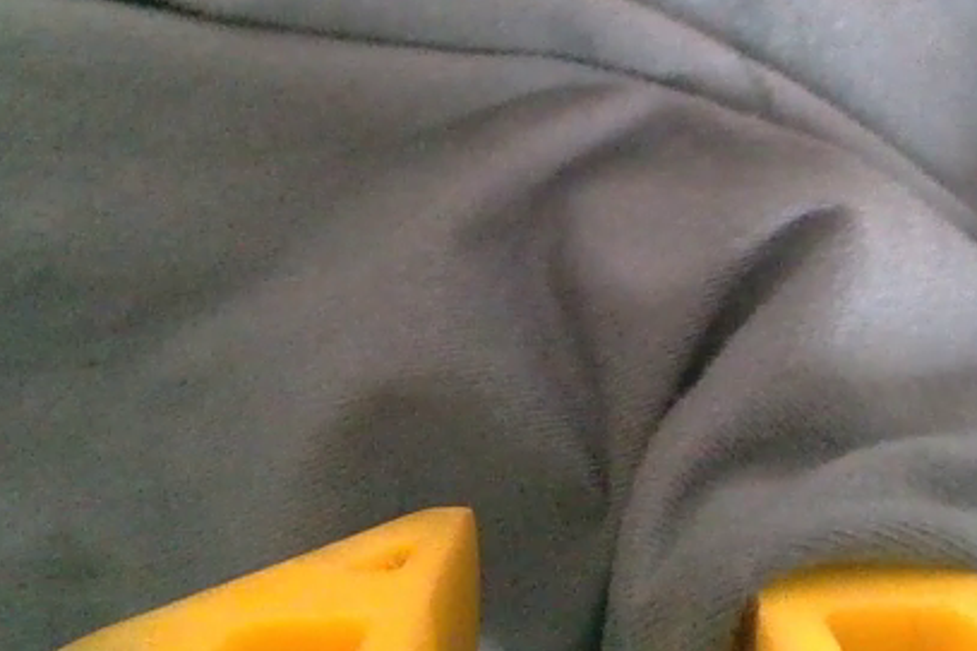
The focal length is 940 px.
Operator: The grey cloth at [733, 150] — how far ahead of the fingertips along the approach axis in cm?
Robot: 5.1
Operator: How big is the sideways gap from the hand to the grey cloth at [733, 150], and which way in cm?
Robot: right: 1.9
Operator: Going by the picture from the wrist, should the gripper shift up or shift down to point at the grey cloth at [733, 150]?
Robot: up
